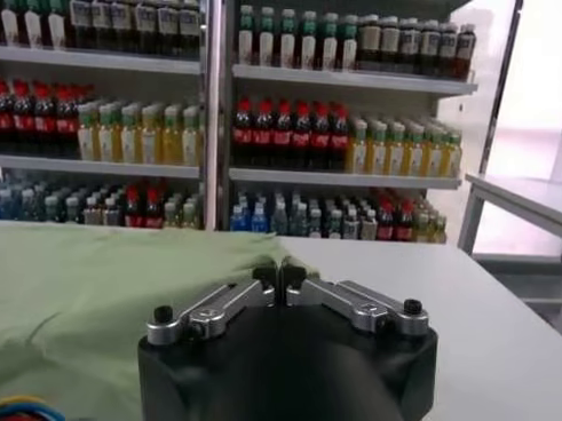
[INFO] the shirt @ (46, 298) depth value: 0.4 meters
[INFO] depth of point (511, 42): 1.2 meters
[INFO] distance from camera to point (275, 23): 1.3 meters
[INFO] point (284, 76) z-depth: 1.3 meters
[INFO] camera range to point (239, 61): 1.3 meters
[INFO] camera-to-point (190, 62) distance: 1.3 meters
